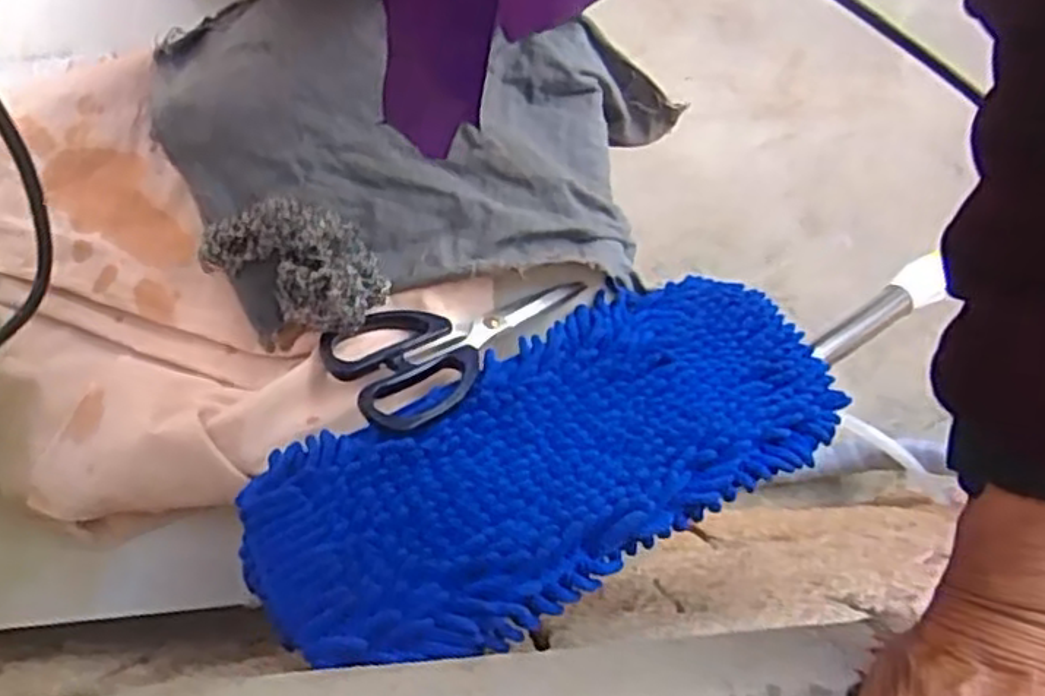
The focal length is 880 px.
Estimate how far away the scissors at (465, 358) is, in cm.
57.1
